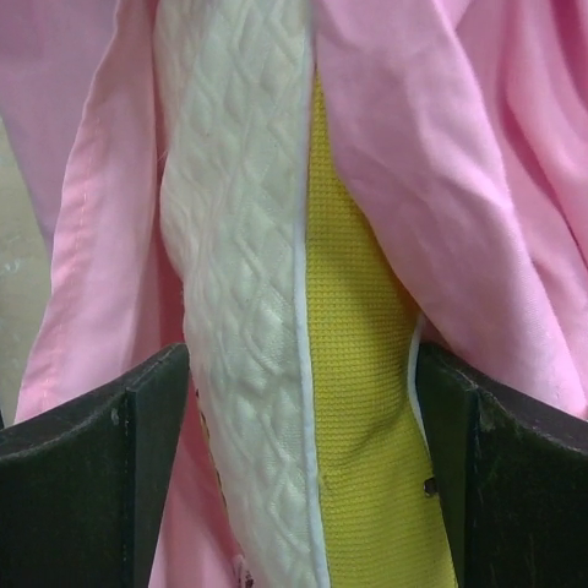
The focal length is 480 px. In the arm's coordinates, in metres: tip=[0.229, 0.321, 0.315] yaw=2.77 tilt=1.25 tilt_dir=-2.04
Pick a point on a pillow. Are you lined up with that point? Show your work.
Pillow: at (241, 268)
Going straight down, the gripper lands at: (300, 351)
Offset right in the image ≈ -0.024 m
Offset up in the image ≈ 0.012 m
Image right, in the arm's axes = (cos(yaw), sin(yaw)) = (cos(2.77), sin(2.77)) = (-0.932, 0.363)
Image up, in the arm's axes = (-sin(yaw), cos(yaw)) = (-0.363, -0.932)
Move = offset right · image right + offset up · image up = -0.024 · (-0.932, 0.363) + 0.012 · (-0.363, -0.932) = (0.018, -0.020) m
New position = tip + move = (0.229, 0.321) + (0.018, -0.020) = (0.247, 0.301) m
Distance to move = √(0.018² + (-0.020)²) = 0.027 m
Lined up (within 0.02 m)? 0.027 ≥ 0.02, so no
